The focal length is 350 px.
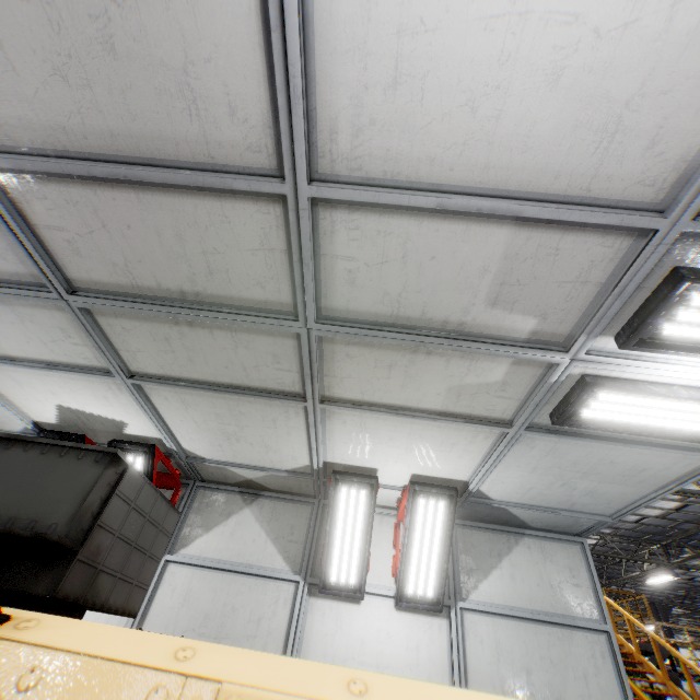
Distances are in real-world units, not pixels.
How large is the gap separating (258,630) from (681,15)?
20.1 ft

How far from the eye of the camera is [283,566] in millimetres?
4848

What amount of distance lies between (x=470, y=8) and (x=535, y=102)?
0.47m

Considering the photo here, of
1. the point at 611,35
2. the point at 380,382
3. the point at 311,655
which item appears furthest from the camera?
the point at 311,655

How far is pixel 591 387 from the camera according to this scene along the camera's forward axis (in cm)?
270

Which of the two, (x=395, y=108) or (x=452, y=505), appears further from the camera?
(x=452, y=505)

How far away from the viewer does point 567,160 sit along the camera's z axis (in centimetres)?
171

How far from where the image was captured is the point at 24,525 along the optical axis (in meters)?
1.31

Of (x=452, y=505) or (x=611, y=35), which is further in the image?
(x=452, y=505)

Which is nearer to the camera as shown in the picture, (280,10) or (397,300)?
(280,10)

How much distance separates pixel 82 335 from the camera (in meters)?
3.24

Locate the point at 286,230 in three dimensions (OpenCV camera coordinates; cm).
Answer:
(-40, -75, 219)

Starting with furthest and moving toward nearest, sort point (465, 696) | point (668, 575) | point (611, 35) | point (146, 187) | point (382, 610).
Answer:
point (668, 575) → point (382, 610) → point (146, 187) → point (611, 35) → point (465, 696)

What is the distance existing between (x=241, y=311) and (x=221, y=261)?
17.2 inches

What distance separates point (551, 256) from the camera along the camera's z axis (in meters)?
2.09

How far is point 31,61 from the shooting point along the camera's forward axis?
1.70 metres

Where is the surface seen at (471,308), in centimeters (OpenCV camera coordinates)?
(85, -29, 245)

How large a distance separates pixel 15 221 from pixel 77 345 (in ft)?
4.49

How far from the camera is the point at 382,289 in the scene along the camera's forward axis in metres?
2.42

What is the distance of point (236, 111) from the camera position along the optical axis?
174cm

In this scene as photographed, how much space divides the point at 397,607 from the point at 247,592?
1.98m

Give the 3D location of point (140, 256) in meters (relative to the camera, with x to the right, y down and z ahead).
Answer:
(-1.49, -0.66, 2.49)

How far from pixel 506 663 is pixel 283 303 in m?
5.05
